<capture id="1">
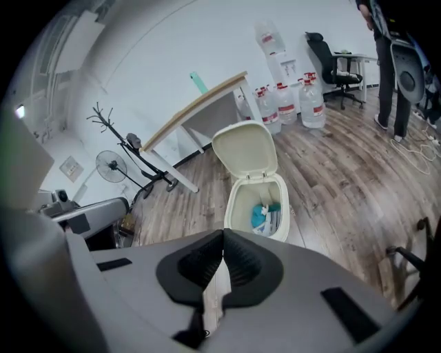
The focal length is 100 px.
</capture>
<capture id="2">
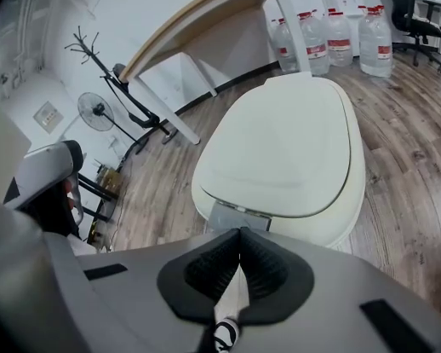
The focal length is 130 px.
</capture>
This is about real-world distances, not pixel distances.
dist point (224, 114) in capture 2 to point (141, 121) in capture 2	110 cm.
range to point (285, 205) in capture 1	33 cm.
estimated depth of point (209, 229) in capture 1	94 cm.
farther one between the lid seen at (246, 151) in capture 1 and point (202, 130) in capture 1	Point (202, 130) in capture 1.
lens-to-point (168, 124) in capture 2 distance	219 cm.
